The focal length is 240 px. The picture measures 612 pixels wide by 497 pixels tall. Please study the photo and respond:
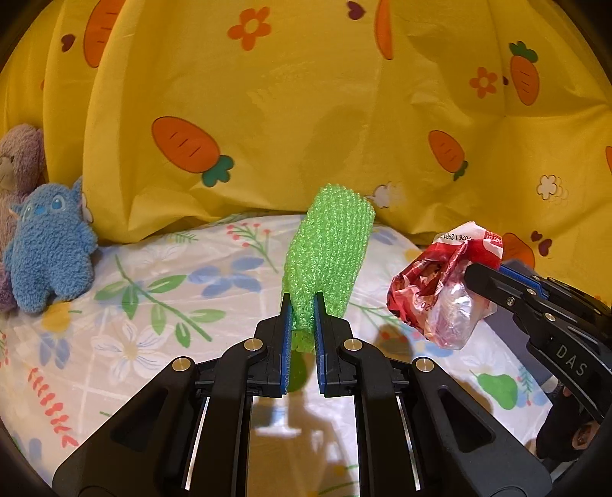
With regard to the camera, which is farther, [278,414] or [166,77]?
[166,77]

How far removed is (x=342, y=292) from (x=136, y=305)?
0.262 m

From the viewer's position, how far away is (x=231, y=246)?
356mm

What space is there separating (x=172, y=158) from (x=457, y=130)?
23.93 inches

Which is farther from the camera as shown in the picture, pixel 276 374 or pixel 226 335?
pixel 226 335

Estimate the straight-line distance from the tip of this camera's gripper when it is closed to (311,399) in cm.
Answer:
12.5

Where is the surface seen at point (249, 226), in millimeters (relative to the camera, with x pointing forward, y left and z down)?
(392, 92, -29)

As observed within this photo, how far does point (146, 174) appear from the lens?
297 millimetres

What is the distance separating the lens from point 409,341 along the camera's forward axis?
0.250m

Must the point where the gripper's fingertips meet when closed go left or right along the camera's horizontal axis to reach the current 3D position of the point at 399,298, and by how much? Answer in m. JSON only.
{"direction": "right", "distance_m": 0.061}

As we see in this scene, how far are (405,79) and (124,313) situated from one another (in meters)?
0.618

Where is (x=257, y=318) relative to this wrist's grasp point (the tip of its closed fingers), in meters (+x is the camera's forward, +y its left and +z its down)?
(0.131, 0.054, 0.054)

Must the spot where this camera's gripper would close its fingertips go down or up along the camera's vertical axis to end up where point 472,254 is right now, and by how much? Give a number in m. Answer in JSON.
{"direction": "up", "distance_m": 0.028}

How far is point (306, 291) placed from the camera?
0.121m

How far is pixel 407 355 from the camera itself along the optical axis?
23.2 centimetres

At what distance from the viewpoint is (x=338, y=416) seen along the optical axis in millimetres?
169

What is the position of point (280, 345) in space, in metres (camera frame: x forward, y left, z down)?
(0.080, 0.008, 0.038)

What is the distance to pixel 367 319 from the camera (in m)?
0.276

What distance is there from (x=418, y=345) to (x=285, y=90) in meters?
0.392

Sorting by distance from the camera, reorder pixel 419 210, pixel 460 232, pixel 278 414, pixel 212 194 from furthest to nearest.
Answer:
pixel 419 210
pixel 212 194
pixel 278 414
pixel 460 232

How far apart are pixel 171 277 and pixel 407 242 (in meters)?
0.424

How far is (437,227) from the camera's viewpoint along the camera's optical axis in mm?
555

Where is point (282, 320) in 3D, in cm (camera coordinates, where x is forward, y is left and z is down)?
(9.6, 0.9, 3.3)

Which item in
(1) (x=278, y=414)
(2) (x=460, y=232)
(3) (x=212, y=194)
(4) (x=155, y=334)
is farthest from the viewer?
(3) (x=212, y=194)

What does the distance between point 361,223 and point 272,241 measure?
24.2 cm

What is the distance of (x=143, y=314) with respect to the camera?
0.228m

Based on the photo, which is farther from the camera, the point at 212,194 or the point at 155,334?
the point at 212,194
